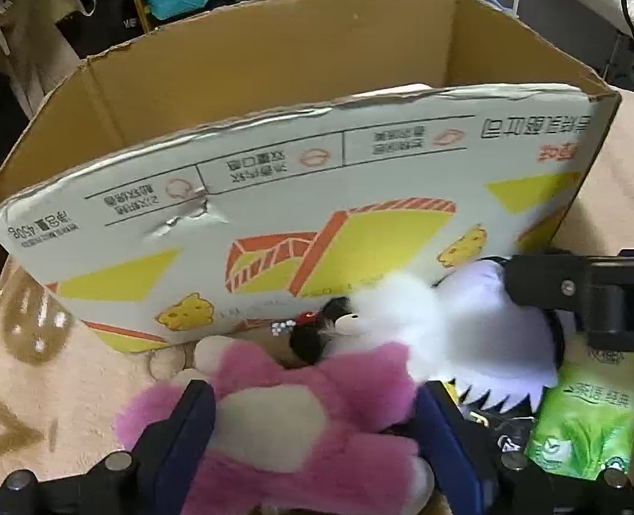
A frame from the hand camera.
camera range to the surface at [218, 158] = 0.096 m.
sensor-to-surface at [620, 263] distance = 0.075 m.
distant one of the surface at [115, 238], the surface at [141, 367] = The surface at [141, 367].
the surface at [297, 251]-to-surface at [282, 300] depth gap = 0.024 m.
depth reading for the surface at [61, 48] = 0.620 m.
